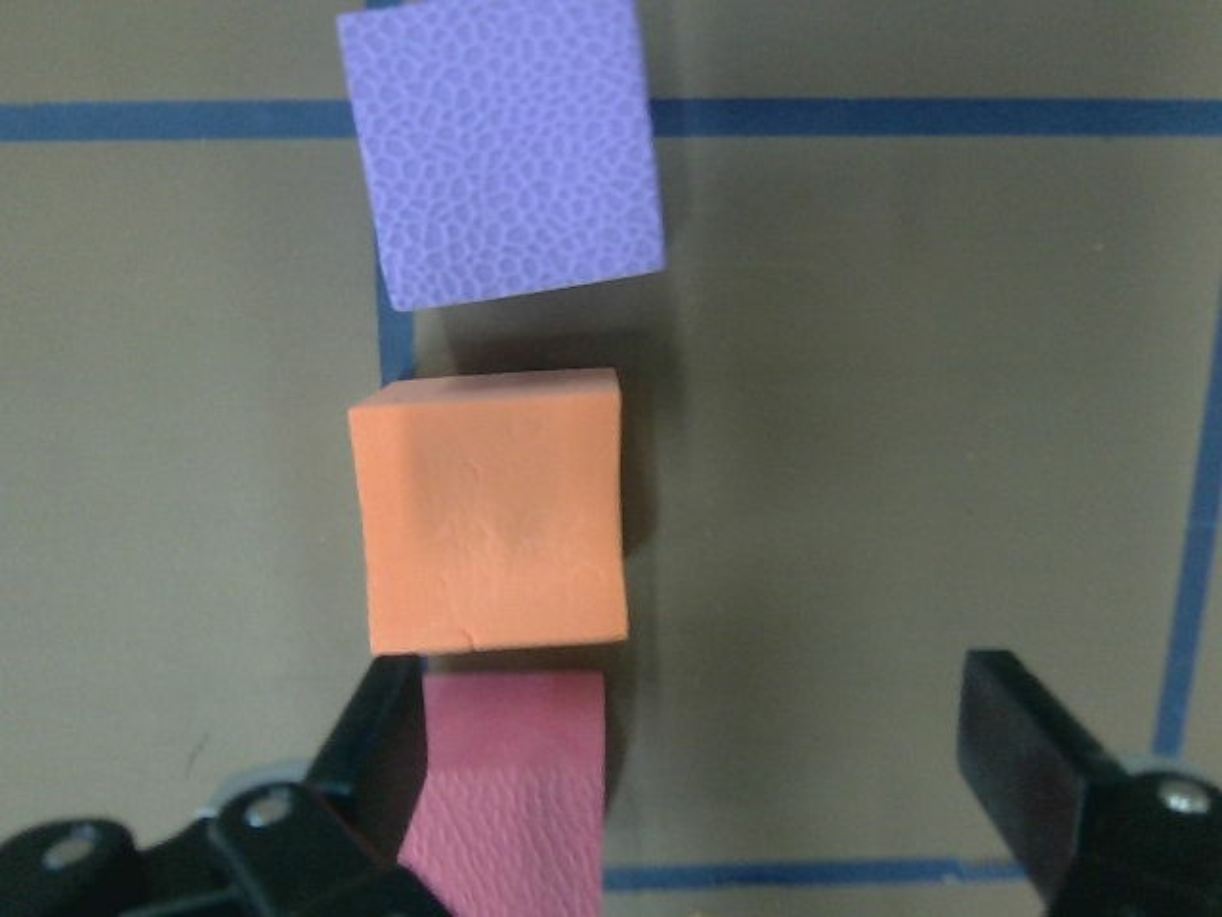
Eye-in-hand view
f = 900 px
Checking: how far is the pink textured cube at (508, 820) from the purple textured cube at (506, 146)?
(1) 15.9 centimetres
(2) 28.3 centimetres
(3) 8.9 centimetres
(1)
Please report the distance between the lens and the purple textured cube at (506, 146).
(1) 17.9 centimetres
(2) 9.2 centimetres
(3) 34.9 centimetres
(1)
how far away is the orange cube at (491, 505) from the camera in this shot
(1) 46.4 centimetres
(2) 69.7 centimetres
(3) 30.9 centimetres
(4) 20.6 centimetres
(4)
